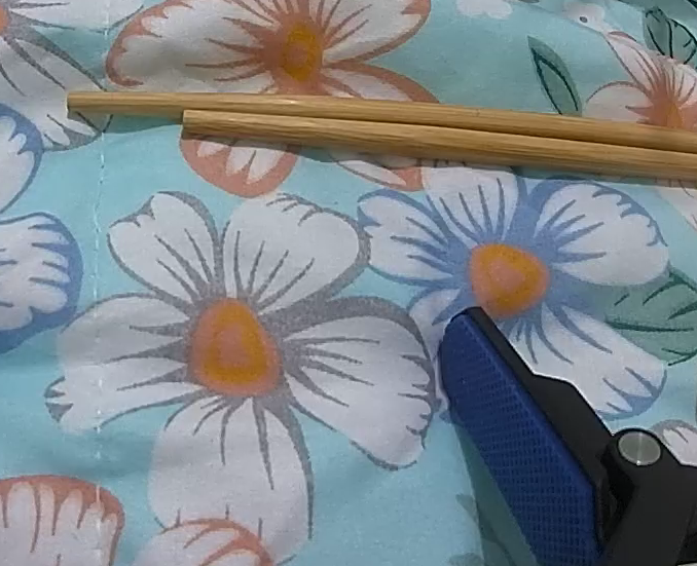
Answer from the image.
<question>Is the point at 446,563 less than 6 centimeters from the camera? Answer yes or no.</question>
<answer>no</answer>
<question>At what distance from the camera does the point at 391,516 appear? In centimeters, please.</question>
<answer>10</answer>
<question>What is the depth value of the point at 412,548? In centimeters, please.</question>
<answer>10</answer>
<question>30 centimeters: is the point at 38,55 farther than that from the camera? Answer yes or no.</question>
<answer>no</answer>
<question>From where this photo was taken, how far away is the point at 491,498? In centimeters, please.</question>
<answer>10</answer>
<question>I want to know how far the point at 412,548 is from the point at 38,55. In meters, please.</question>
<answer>0.12</answer>
